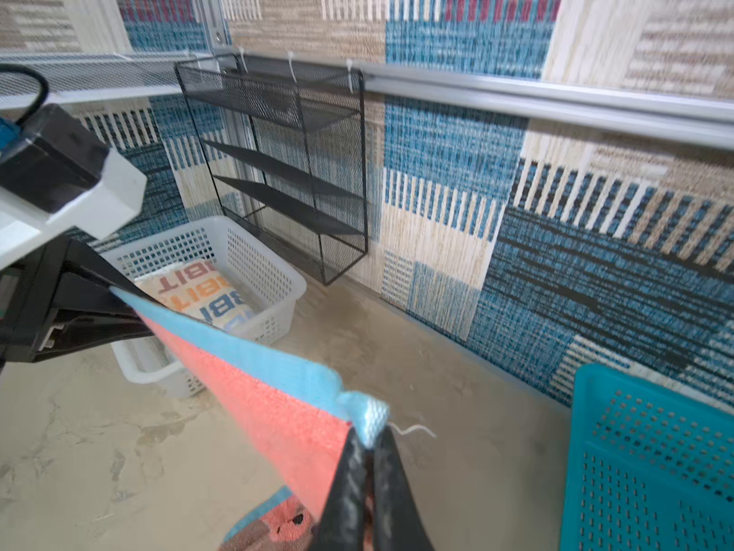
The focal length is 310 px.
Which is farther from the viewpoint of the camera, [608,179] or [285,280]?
[285,280]

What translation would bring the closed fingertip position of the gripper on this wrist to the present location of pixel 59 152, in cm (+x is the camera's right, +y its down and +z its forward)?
(-12.4, -9.6, 3.0)

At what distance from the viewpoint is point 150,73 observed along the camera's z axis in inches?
21.79

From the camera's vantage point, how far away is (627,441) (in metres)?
0.400

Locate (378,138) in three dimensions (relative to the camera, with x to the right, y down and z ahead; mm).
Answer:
(19, -215, 516)

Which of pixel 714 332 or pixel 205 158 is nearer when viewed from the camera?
pixel 714 332

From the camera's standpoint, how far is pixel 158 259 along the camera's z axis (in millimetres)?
632

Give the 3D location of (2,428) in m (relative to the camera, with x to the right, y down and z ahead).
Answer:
(-0.511, 0.200, 0.439)

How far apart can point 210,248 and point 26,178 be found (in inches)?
24.00

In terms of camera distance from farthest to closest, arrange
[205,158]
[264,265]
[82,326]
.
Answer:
[205,158]
[264,265]
[82,326]

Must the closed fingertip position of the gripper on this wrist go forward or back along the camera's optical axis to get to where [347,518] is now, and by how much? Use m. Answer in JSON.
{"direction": "back", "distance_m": 0.032}

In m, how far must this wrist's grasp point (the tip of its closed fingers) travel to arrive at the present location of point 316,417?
0.018

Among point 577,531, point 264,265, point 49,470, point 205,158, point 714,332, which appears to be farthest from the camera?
point 205,158

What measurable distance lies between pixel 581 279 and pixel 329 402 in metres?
0.430

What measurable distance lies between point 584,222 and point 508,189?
98mm

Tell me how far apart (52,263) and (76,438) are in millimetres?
398

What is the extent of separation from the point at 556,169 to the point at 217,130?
71.1cm

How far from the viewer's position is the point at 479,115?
1.313ft

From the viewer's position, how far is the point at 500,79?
337mm

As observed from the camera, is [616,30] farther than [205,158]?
No

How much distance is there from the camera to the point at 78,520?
359 mm

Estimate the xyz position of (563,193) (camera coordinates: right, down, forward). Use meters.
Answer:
(0.241, -0.095, 0.378)

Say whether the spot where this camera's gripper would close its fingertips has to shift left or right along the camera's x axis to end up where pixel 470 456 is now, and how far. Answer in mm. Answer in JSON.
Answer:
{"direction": "right", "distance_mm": 139}

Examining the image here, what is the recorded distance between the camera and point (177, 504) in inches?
14.64

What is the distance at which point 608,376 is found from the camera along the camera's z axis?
0.389m

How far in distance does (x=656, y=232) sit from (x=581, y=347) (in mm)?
178

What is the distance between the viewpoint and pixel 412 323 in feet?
1.968
